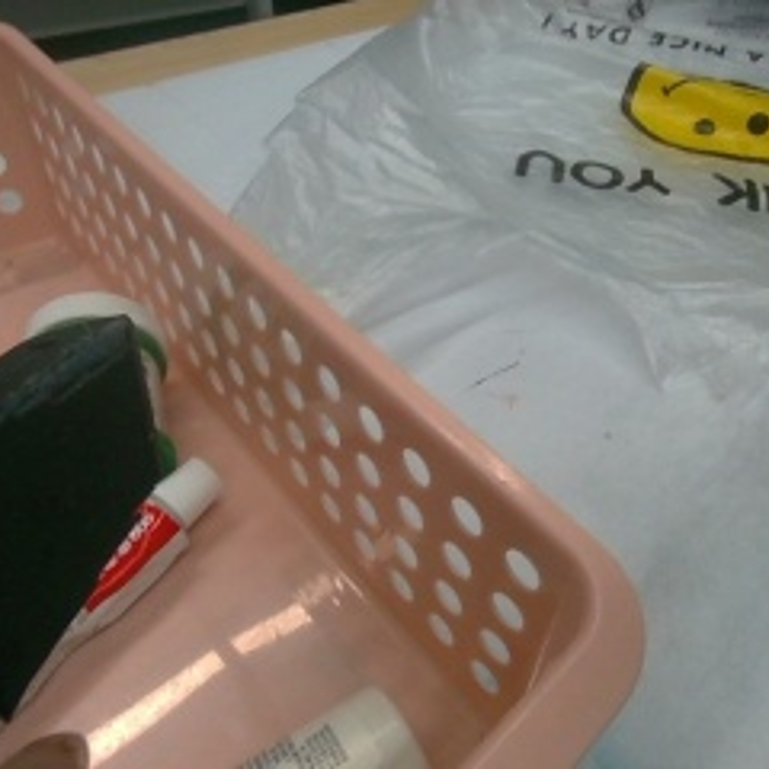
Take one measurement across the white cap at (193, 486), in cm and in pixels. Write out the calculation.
True size: about 1.5 cm
Edge pixels: (171, 509), (209, 471)
Size in the image = sqrt((209 - 171)^2 + (509 - 471)^2) = 54 px
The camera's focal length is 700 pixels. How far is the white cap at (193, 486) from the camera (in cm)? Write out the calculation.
Depth = focal length * true size / size in the image = 700 * 1.5 / 54 = 19.4 cm
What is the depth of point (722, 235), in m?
0.327
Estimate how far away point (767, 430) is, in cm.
25.0
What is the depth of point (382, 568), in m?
0.178
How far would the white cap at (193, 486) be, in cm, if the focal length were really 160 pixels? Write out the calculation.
Depth = focal length * true size / size in the image = 160 * 1.5 / 54 = 4.4 cm
